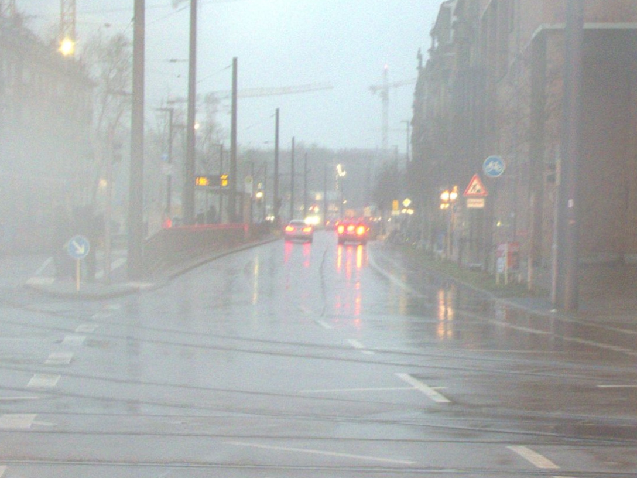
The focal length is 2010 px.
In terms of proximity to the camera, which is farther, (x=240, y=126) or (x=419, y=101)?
(x=419, y=101)

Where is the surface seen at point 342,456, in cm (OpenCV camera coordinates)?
(16, 143, 1331)

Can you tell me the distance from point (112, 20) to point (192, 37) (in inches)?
58.8

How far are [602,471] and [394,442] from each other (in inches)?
82.8

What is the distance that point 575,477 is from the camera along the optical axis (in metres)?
12.5

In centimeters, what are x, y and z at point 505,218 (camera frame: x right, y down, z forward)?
(642, -71, 6879)

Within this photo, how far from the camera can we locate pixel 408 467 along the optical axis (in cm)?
1271

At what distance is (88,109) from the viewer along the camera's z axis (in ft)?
121

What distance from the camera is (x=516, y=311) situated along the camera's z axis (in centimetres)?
5737

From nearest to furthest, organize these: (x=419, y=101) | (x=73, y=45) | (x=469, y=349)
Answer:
1. (x=73, y=45)
2. (x=419, y=101)
3. (x=469, y=349)

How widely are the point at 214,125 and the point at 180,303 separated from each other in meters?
3.34

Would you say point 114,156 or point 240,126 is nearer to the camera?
point 240,126

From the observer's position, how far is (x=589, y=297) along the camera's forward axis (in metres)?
40.8

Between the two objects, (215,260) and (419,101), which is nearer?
(215,260)

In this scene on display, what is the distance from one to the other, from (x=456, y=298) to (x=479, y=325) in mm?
1183

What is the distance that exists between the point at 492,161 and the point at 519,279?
11987 mm

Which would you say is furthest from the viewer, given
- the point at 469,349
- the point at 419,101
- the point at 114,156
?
the point at 469,349

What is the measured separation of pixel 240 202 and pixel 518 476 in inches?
989

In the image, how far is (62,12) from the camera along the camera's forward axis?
36.8 metres

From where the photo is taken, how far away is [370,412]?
16.1m

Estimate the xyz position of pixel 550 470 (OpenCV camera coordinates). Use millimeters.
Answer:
(1465, 1456, 12657)

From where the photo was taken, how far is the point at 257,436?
14567 mm

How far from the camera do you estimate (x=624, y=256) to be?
7479cm
